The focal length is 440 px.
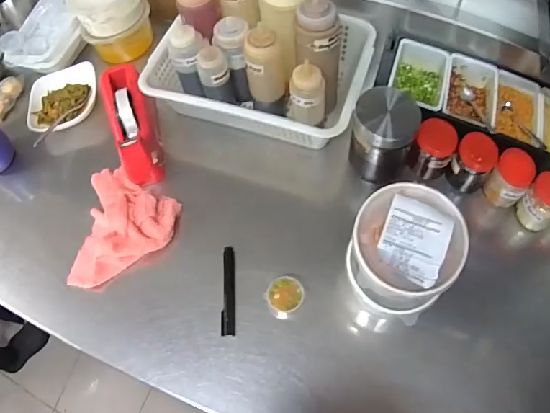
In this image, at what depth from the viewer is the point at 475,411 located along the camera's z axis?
1.880 feet

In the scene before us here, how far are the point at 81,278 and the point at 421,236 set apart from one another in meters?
0.502

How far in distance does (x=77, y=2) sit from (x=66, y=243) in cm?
45.3

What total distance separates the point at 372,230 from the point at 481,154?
0.267 metres

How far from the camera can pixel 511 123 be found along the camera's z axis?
26.65 inches

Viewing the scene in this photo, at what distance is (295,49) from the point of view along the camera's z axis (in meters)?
0.643

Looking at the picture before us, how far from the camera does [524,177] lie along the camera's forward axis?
2.016ft

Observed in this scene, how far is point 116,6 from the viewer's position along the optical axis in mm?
713

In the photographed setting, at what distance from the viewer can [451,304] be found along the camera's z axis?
25.84 inches

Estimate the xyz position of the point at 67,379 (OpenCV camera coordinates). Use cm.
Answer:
(-76.1, 64.0, 142.3)

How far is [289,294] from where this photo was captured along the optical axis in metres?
0.603

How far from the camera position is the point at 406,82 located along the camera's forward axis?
745 mm

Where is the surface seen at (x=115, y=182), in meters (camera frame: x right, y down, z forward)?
(-0.264, -0.041, 0.704)

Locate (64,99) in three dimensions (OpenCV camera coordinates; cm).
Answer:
(-41.3, -21.7, 78.9)

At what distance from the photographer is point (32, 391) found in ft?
4.561

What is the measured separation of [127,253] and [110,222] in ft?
0.203
